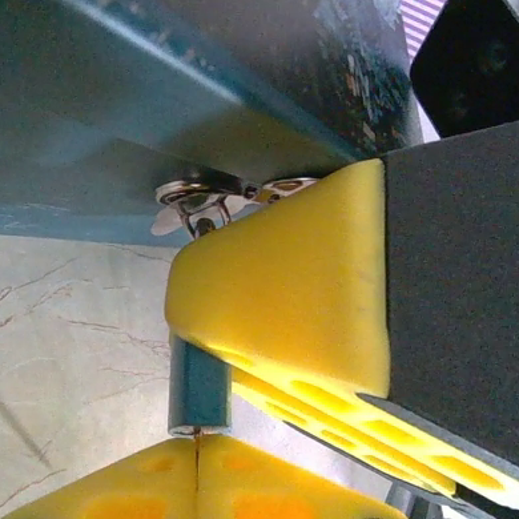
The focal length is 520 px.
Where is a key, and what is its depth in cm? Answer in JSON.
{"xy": [201, 200], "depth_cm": 10.4}
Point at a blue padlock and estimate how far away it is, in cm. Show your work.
Location: (200, 397)
Opposite edges: (199, 347), (199, 431)
Span in pixels = 431 - 347 = 84 px
Actual span ≈ 1.4 cm
Depth = focal length · actual span / span in pixels = 520 · 1.4 / 84 = 8.7 cm
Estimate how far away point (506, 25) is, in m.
0.120
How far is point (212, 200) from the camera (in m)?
0.104
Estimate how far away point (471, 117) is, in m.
0.139
